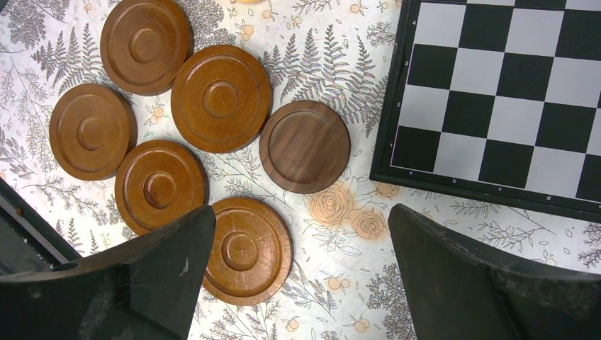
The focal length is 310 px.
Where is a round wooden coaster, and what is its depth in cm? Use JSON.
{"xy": [222, 86], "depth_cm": 31.3}
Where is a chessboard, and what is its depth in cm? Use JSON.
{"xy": [489, 131], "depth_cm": 24.9}
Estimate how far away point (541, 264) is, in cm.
7.5
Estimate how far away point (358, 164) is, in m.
0.292
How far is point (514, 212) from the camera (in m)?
0.264
